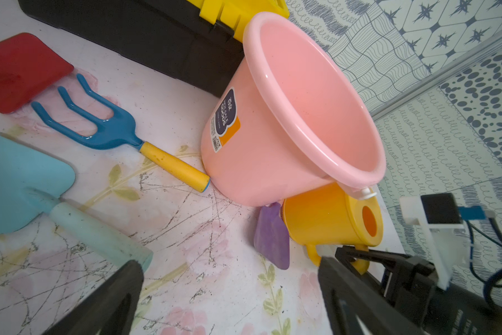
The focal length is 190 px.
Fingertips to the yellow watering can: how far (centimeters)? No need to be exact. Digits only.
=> 23
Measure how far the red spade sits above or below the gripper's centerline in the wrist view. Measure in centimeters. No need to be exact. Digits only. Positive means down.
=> -8
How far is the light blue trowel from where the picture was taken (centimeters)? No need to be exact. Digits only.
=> 18
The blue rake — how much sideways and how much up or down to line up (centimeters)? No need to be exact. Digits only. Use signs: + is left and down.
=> 16, -1
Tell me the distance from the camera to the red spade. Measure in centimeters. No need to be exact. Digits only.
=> 21
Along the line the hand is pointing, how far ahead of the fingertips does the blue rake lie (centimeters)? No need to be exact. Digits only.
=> 17
